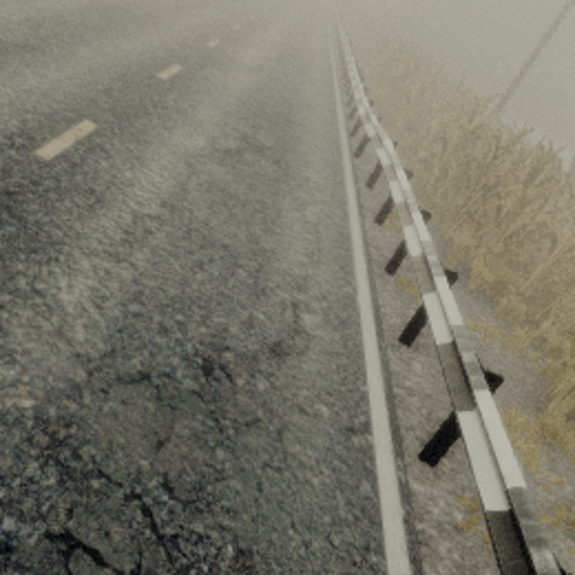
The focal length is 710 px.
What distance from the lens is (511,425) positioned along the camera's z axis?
277 inches

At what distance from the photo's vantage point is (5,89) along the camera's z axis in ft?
26.0

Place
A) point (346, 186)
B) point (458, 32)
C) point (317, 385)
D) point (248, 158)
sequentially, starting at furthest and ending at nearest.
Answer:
point (458, 32)
point (346, 186)
point (248, 158)
point (317, 385)

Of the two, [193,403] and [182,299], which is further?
[182,299]

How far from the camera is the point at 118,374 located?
14.2 ft

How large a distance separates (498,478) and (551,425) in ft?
10.3

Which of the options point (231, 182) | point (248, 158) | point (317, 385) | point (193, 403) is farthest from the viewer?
point (248, 158)

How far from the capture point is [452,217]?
40.8ft

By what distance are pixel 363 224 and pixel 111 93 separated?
13.4ft

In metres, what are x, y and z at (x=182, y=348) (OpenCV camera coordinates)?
(-0.77, 0.44, 5.02)

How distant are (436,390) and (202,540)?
4.02 meters

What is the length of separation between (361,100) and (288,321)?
11104mm

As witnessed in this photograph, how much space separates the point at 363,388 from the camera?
6.04 m

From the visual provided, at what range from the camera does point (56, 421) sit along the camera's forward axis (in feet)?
12.1

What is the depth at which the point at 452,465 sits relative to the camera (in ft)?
19.7

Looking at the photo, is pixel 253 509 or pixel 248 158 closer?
pixel 253 509

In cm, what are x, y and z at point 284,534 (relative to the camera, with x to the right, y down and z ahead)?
(-4, 138, 395)

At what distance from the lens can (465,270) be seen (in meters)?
11.4

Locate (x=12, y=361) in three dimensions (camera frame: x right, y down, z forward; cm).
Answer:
(-161, 43, 390)

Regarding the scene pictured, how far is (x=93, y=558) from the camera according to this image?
3.08m

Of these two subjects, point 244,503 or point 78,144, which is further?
point 78,144

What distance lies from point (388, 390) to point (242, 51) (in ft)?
48.5

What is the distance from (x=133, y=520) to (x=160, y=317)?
2046 mm
